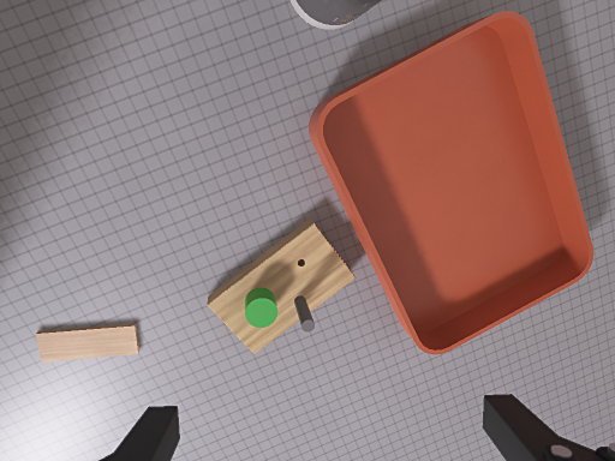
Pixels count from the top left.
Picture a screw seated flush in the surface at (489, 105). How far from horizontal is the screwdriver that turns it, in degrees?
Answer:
90°
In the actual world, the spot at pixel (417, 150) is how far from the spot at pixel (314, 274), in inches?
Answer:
5 inches
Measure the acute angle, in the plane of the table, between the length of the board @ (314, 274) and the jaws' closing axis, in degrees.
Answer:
35°
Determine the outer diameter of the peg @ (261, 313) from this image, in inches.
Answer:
1 inch
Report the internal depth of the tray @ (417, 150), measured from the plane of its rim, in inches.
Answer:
1 inch
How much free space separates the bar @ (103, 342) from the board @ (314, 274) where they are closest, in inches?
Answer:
2 inches
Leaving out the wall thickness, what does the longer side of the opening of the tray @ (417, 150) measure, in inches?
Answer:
8 inches
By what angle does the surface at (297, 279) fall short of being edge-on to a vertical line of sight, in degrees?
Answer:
90°
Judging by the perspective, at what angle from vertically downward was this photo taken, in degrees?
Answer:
19°
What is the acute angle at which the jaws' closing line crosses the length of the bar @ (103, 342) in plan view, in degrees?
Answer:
1°
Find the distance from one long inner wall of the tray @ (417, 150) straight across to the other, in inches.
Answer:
6 inches
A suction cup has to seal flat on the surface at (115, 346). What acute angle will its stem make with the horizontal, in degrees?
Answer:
90°
